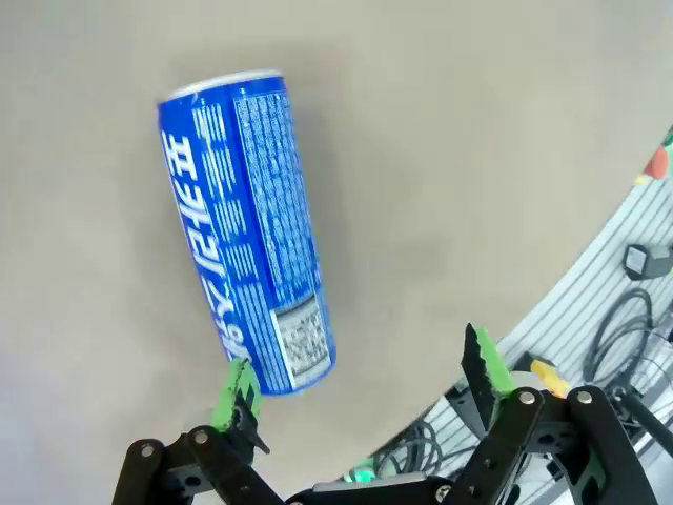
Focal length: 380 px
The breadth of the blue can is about 4.9cm.
